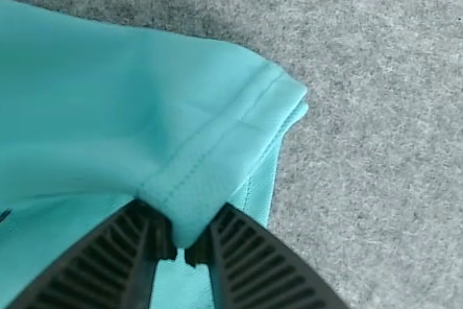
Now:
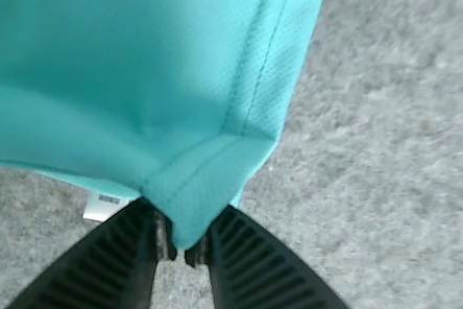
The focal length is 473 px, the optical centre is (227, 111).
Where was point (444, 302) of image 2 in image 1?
out of view
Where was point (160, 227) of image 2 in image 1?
on the gripper
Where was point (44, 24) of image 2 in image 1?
hidden
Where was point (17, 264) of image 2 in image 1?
out of view
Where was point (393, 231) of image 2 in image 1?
out of view
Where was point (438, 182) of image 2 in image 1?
out of view
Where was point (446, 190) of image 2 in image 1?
out of view
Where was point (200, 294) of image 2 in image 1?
out of view
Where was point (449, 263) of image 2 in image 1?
out of view
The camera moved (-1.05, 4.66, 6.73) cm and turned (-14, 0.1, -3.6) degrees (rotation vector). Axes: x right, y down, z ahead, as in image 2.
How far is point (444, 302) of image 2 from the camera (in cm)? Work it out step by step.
In image 1: out of view, so can't triangulate
Depth ≈ 19.2 cm
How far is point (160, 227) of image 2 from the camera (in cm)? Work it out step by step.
In image 1: it moves with the camera, so can't triangulate
Depth ≈ 11.3 cm
